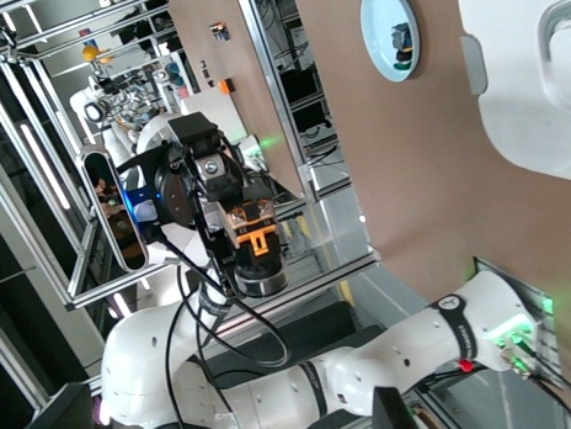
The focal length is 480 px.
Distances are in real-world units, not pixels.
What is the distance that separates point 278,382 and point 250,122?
2.049m

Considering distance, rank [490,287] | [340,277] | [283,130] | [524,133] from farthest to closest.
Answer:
[283,130] > [340,277] > [490,287] > [524,133]

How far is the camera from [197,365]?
2.421 ft

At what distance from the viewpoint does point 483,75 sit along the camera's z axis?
52.0cm

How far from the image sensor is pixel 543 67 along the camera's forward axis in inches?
17.39

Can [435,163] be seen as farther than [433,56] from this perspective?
Yes

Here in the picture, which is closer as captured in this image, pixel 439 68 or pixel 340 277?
pixel 439 68

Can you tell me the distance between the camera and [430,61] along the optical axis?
0.867 meters

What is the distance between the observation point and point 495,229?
889mm

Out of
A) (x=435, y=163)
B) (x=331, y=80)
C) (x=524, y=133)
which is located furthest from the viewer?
(x=331, y=80)

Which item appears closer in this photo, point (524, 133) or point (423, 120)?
point (524, 133)

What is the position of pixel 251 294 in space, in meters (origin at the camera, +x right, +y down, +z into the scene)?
(-0.026, 0.060, 0.357)

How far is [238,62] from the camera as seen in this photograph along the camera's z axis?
2383 mm

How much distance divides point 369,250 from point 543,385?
75.8cm

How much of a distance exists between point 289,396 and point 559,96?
24.01 inches

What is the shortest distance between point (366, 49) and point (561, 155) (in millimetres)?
689

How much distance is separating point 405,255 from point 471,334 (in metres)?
0.475

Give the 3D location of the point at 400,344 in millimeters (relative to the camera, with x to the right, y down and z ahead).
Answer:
(208, 236, 868)

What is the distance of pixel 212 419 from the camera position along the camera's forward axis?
707mm

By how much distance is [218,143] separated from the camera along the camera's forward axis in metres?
0.338

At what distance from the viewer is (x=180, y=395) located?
678 mm

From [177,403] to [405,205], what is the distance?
2.525ft

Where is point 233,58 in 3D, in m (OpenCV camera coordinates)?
(-0.270, -0.797, 2.447)
